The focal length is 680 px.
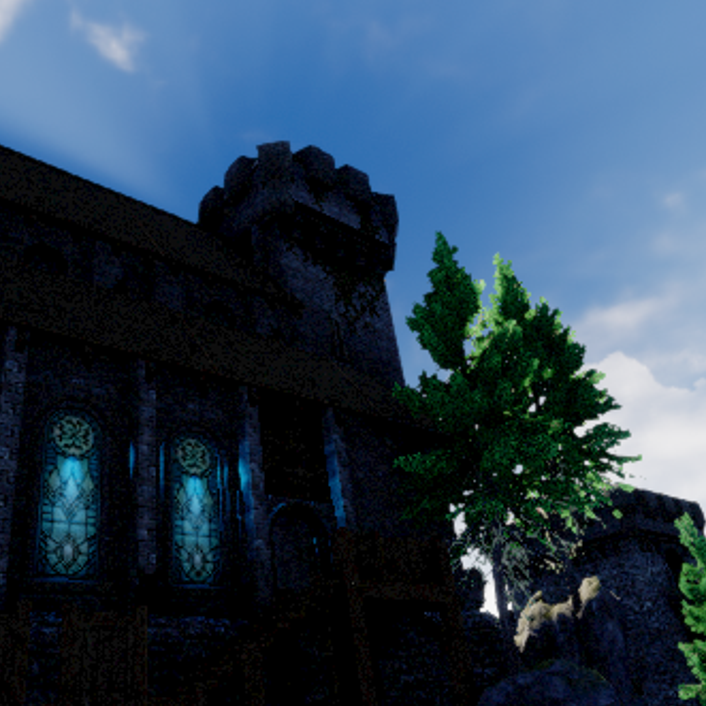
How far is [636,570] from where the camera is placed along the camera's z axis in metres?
43.0

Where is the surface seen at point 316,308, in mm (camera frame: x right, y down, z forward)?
(-1491, -1781, 27335)

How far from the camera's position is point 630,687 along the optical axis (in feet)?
65.3

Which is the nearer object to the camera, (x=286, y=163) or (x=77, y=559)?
(x=77, y=559)

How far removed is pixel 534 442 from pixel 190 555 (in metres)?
8.79

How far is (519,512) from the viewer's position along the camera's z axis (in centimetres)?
1846

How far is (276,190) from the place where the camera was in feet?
93.8

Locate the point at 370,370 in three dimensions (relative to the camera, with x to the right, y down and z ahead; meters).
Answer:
(0.65, 0.70, 27.82)

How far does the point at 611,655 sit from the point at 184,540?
12771 mm

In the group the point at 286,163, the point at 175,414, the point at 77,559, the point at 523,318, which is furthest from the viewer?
the point at 286,163

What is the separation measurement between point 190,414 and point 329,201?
16.2 meters

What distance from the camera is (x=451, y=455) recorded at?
1880 centimetres

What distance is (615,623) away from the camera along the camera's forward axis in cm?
2039

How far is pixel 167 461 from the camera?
15742 millimetres

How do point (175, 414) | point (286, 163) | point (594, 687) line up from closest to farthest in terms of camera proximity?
point (594, 687) → point (175, 414) → point (286, 163)

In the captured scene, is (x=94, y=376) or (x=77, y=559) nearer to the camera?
(x=77, y=559)

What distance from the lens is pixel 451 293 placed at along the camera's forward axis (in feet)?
70.4

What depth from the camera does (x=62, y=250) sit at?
66.1 feet

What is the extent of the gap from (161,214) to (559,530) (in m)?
19.3

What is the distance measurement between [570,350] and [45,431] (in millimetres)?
17451

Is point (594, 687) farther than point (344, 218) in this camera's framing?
No

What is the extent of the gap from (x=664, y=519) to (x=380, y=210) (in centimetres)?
2981

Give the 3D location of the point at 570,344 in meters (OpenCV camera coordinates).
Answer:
(7.99, -0.29, 25.89)
